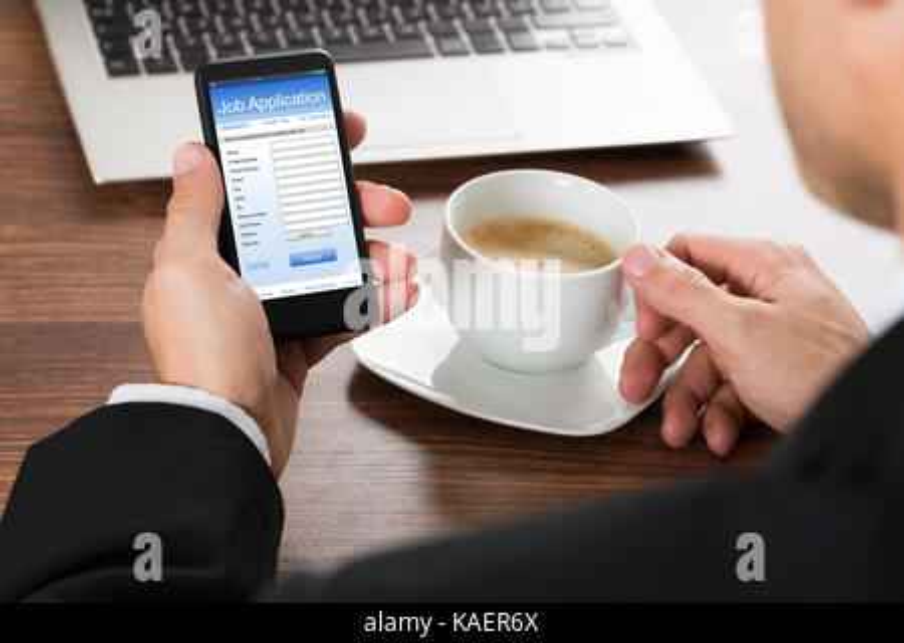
Query: The white coffee cup: how wide (millimetres)? Tell me briefly.
Result: It's about 93 mm across.
Query: In this image, is the smartphone narrower than 100 mm? (yes/no)
Result: Yes
Query: Give the true size of the white saucer along its longest axis. Give it in millimetres. Tell me briefly.
Result: Approximately 142 mm.
